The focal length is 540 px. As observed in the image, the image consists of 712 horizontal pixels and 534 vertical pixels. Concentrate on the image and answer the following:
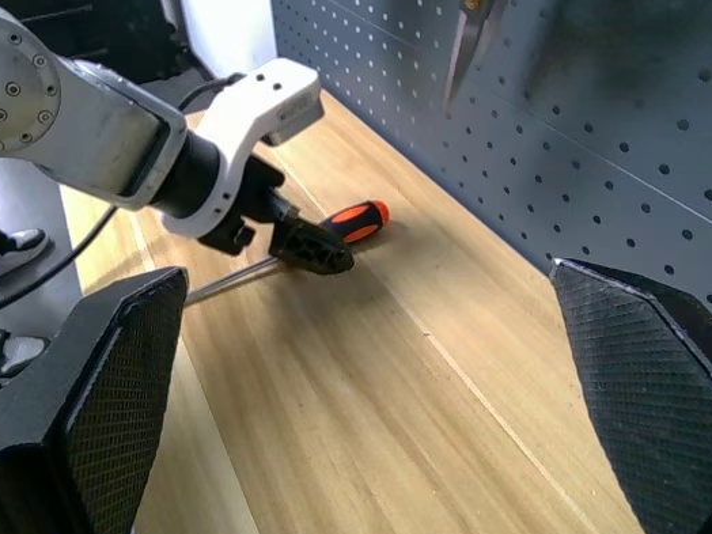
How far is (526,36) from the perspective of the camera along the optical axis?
319 mm

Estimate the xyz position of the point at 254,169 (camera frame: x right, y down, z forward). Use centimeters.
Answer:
(-6.0, -5.9, 31.3)

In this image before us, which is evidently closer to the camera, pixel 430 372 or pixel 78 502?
pixel 78 502

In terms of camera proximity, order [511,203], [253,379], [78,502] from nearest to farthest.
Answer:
[78,502], [253,379], [511,203]

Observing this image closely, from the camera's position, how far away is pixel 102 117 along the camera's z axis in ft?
0.77

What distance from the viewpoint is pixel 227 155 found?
0.936 ft

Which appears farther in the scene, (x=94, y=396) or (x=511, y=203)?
(x=511, y=203)

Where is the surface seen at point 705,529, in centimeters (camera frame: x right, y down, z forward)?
(4.2, 3.2, 6.8)

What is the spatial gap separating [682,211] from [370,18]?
30.9 centimetres

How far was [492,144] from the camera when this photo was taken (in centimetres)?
38.8

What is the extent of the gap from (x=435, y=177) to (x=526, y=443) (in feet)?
0.83

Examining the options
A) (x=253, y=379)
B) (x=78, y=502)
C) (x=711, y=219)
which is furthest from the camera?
(x=253, y=379)

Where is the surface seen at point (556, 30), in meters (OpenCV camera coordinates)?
(0.112, -0.132, 0.299)

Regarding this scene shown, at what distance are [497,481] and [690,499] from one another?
220 mm

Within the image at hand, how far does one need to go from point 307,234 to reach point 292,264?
31 mm

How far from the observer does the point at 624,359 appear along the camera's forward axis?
0.273 ft

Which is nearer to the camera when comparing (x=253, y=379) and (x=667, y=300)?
(x=667, y=300)

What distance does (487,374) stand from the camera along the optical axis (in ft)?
1.05

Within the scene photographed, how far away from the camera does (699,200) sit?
0.886 feet

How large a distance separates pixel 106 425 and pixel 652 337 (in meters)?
0.07

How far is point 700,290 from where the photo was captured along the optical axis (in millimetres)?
291

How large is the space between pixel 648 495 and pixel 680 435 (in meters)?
0.01

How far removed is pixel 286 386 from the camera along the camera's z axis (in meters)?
0.31
